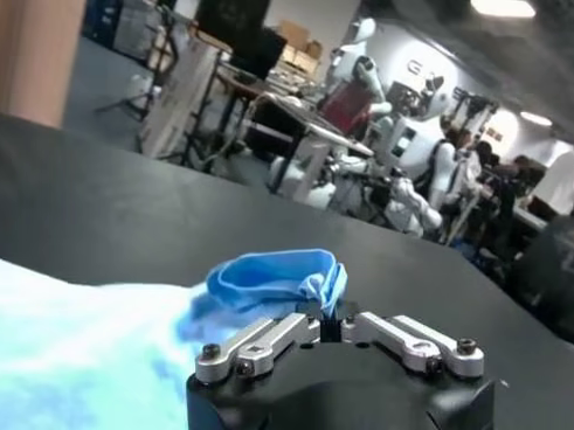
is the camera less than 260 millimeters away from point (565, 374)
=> nope
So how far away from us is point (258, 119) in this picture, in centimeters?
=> Point (258, 119) sits about 406.1 centimeters away.
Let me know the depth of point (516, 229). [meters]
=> 2.794 meters or so.
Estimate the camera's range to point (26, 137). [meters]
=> The depth is 0.467 meters.
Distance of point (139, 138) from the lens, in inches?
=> Close to 117.5 inches.
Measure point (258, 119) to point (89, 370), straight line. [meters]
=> About 3.986 meters, straight-line.
